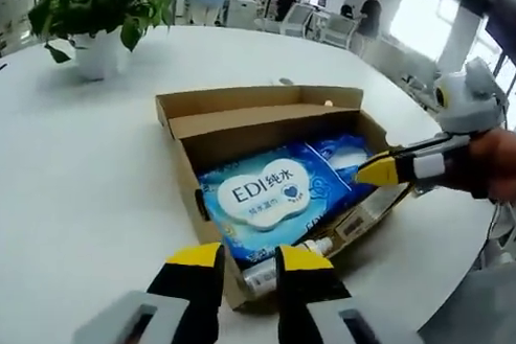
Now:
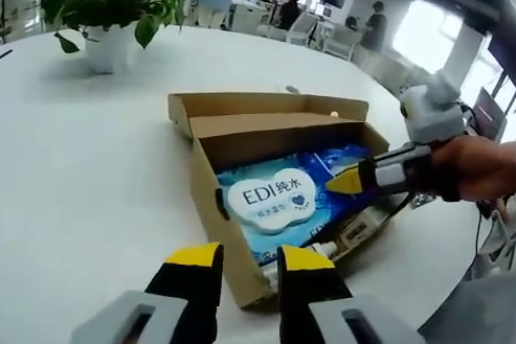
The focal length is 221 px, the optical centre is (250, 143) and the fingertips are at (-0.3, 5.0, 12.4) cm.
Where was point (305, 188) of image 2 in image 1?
[297, 179]
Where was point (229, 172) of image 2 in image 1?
[217, 170]
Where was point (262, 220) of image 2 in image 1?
[254, 217]
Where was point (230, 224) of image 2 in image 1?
[215, 224]
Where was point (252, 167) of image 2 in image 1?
[240, 163]
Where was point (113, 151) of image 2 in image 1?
[104, 156]
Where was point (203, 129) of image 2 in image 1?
[185, 128]
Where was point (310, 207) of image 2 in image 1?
[304, 198]
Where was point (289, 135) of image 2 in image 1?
[281, 127]
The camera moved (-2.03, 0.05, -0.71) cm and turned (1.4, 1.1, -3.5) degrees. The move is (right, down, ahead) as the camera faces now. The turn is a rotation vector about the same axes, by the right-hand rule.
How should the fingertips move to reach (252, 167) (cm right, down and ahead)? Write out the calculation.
In image 1: (240, 163)
Lens distortion: small
With the camera's turn undone = (240, 163) rotated by (-1.4, -1.1, 3.5) degrees = (234, 168)
Shift in x = 234 − 252 = -18 px
Pixels from centre = 234 − 250 = -16 px
Depth = (focal length × move right − pixels from centre × move ahead) ÷ shift = (221 × (-2.03) − (-16) × (-0.71)) ÷ (-18) = (-448.63 − 11.36) ÷ (-18) = -459.99 ÷ (-18) = 25.6 cm
Right of the camera = (x − centre x) × depth ÷ focal length = (252 − 250) × 25.6 ÷ 221 = 0.2 cm
Down from the camera = (y − centre y) × depth ÷ focal length = (167 − 143) × 25.6 ÷ 221 = 2.8 cm
From the fingertips = (right, down, depth) − fingertips = (0.2, 2.8, 25.6) − (-0.3, 5.0, 12.4) = (0.5, -2.2, 13.2) cm
Would the fingertips close on that exact spot? no
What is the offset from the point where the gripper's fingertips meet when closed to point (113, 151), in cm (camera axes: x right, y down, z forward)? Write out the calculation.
In image 1: (104, 156)
Lens distortion: too large to triangulate
Estimated depth ≈ 27.5 cm
Right of the camera ≈ -19.8 cm
Down from the camera ≈ 1.0 cm
From the fingertips = (right, down, depth) − fingertips = (-19.8, 1.0, 27.5) − (-0.3, 5.0, 12.4) = (-19.5, -4.0, 15.1) cm
Would the fingertips close on that exact spot? no
